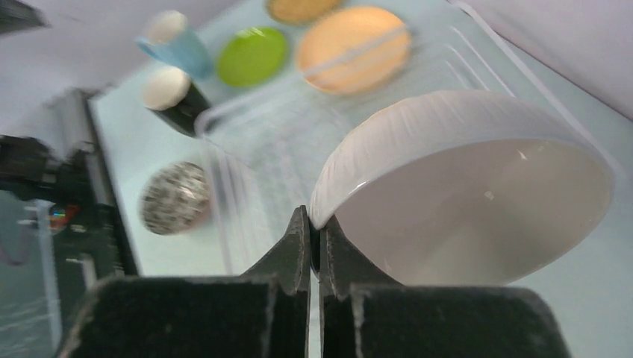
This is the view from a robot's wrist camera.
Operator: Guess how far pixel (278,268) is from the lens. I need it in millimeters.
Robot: About 81 millimeters.
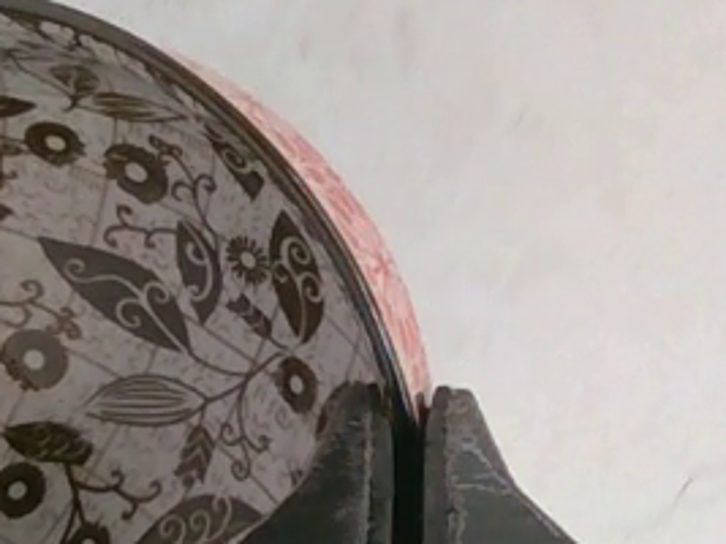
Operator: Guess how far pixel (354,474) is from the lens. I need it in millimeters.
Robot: About 111 millimeters.
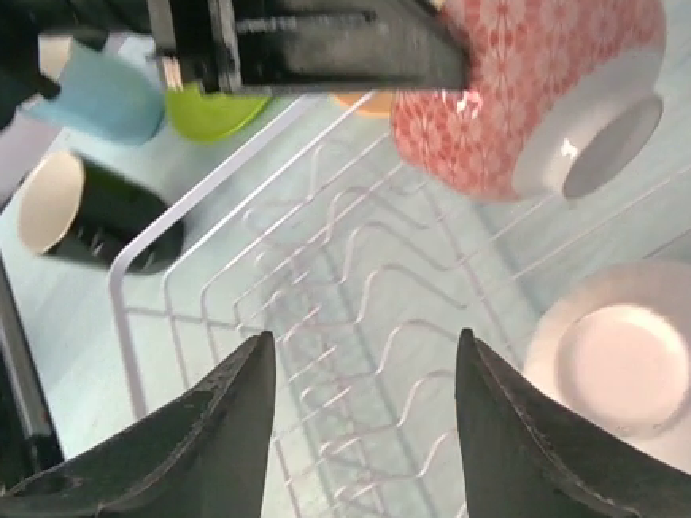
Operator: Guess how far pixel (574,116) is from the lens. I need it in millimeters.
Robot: About 226 millimeters.
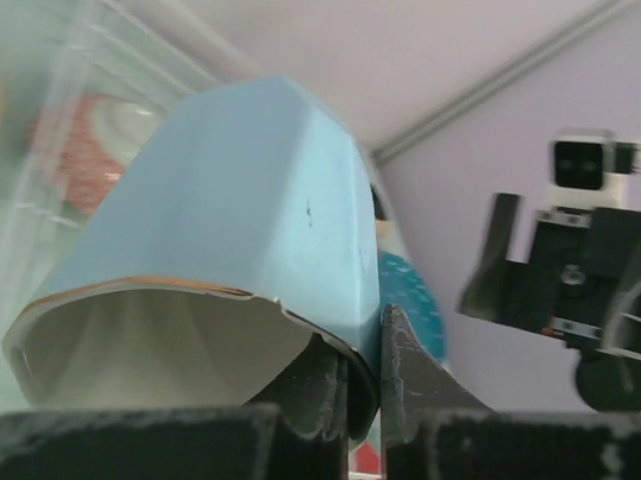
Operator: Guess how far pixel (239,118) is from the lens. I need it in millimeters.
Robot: About 154 millimeters.
